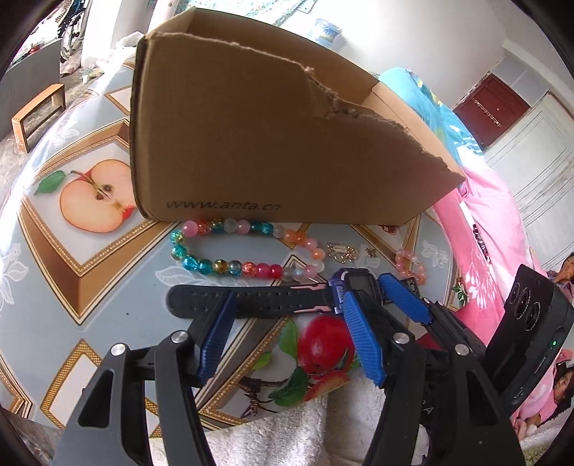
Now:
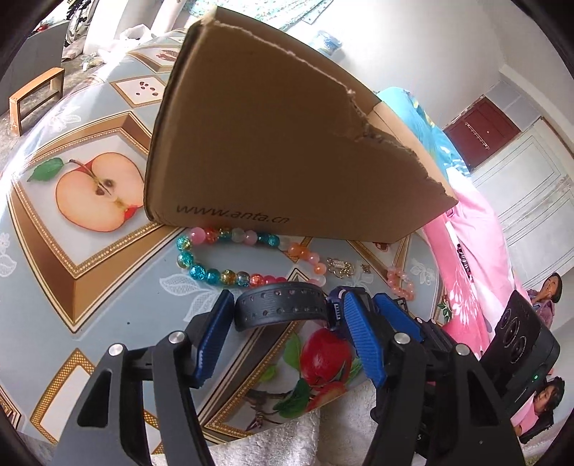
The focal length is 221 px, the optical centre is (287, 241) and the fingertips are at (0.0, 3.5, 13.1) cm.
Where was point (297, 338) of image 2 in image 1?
[294, 325]
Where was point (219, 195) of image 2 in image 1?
[205, 188]
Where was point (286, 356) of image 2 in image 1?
[282, 343]
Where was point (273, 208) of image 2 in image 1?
[262, 196]
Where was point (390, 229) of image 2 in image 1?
[396, 211]
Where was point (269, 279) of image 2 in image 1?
[262, 266]
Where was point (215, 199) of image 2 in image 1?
[202, 193]
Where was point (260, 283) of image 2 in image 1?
[253, 271]
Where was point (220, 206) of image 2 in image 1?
[207, 199]
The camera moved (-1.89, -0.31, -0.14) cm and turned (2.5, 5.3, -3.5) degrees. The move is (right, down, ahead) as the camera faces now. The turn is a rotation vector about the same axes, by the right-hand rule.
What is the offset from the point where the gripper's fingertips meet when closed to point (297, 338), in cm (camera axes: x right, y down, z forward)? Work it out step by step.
Same point in image 1: (294, 325)
Lens distortion: small
With the camera's turn undone = (294, 325) rotated by (-2.5, -5.3, 3.5) degrees = (268, 336)
Disparity in x = 268 − 297 = -29 px
Pixels from centre = 268 − 287 = -19 px
Depth = (focal length × move right − pixels from centre × move ahead) ÷ disparity = (221 × (-1.89) − (-19) × (-0.14)) ÷ (-29) = (-417.69 − 2.66) ÷ (-29) = -420.35 ÷ (-29) = 14.5 cm
Right of the camera ≈ 0.7 cm
Down from the camera ≈ 6.8 cm
Offset = (right, down, depth) − fingertips = (0.7, 6.8, 14.5) − (0.0, 3.5, 13.1) = (0.7, 3.3, 1.4) cm
Between the fingers? no
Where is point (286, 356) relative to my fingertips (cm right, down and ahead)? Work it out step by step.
Same point in image 1: (282, 343)
Lens distortion: large, but it has little effect on this depth
With the camera's turn undone = (282, 343) rotated by (-2.5, -5.3, 3.5) degrees = (254, 355)
Disparity in x = 254 − 286 = -32 px
Pixels from centre = 254 − 287 = -33 px
Depth = (focal length × move right − pixels from centre × move ahead) ÷ disparity = (221 × (-1.89) − (-33) × (-0.14)) ÷ (-32) = (-417.69 − 4.62) ÷ (-32) = -422.31 ÷ (-32) = 13.2 cm
Right of the camera ≈ -0.1 cm
Down from the camera ≈ 7.6 cm
Offset = (right, down, depth) − fingertips = (-0.1, 7.6, 13.2) − (0.0, 3.5, 13.1) = (-0.1, 4.1, 0.1) cm
Between the fingers? no
